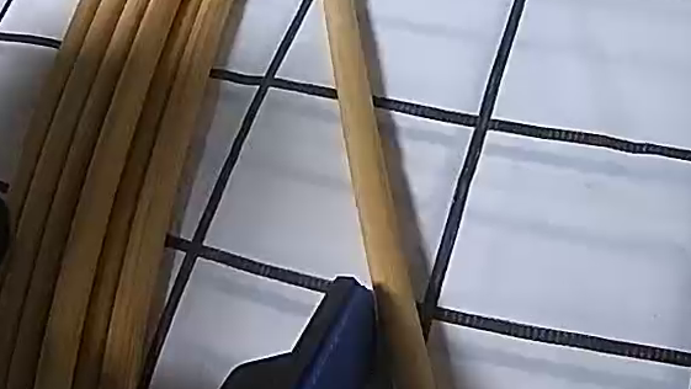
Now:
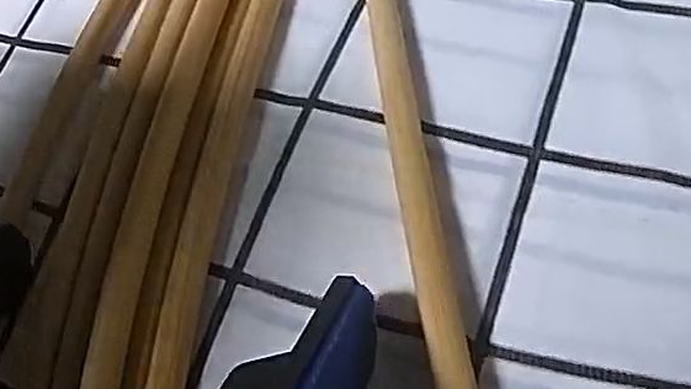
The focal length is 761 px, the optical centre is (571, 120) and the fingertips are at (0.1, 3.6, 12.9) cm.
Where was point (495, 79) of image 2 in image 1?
[445, 53]
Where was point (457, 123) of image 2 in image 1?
[408, 96]
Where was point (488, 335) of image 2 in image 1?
[435, 299]
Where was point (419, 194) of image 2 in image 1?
[370, 165]
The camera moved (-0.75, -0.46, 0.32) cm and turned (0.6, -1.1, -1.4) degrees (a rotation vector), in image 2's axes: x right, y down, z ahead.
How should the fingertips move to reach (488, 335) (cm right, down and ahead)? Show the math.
In image 1: (435, 299)
Lens distortion: small
Without the rotation = (435, 299) rotated by (-0.6, 1.1, 1.4) degrees = (445, 304)
Disparity in x = 445 - 488 = -43 px
Pixels from centre = 445 - 571 = -126 px
Depth = (focal length * move right - pixels from centre * move ahead) / disparity = (761 * (-0.75) - (-126) * 0.32) / (-43) = (-570.75 - (-40.32)) / (-43) = -530.43 / (-43) = 12.3 cm
Right of the camera = (x - centre x) * depth / focal length = (488 - 571) * 12.3 / 761 = -1.3 cm
Down from the camera = (y - centre y) * depth / focal length = (335 - 120) * 12.3 / 761 = 3.5 cm
From the fingertips = (right, down, depth) - fingertips = (-1.3, 3.5, 12.3) - (0.1, 3.6, 12.9) = (-1.4, -0.1, -0.6) cm
Would closing now pinch that exact spot? yes
